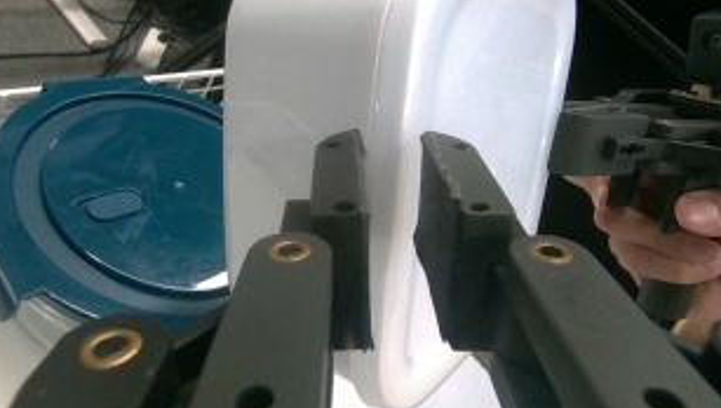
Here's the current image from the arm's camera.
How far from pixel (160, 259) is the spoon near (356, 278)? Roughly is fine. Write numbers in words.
Spoon not found
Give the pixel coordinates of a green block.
Can't see any green block
